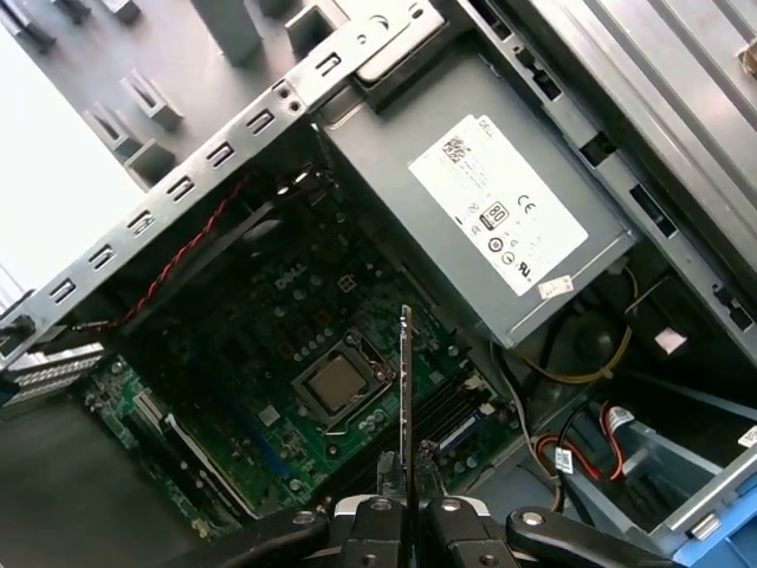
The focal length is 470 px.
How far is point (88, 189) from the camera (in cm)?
36.6
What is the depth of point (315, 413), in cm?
35.0
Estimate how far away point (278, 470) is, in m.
0.354
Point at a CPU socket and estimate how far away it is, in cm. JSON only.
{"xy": [345, 379], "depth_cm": 34.9}
